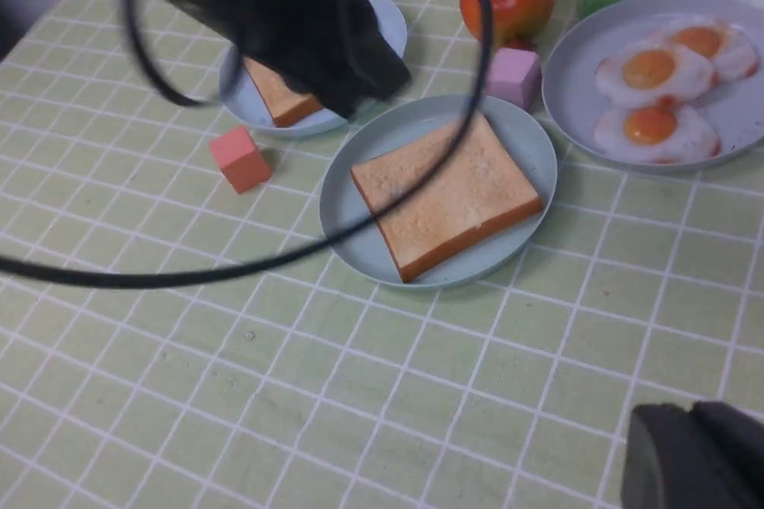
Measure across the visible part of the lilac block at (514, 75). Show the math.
Physical size ~ 4.2 cm
Edge pixels: (507, 100), (523, 51)
Size in pixels = sqrt((523 - 507)**2 + (100 - 51)**2) = 52 px
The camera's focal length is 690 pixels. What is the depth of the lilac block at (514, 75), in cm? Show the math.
Depth = focal length * physical size / size in pixels = 690 * 4.2 / 52 = 55.7 cm
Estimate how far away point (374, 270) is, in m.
0.525
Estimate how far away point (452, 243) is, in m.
0.496
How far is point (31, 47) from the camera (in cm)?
83.2
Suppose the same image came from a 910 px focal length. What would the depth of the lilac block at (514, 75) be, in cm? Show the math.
Depth = focal length * physical size / size in pixels = 910 * 4.2 / 52 = 73.5 cm
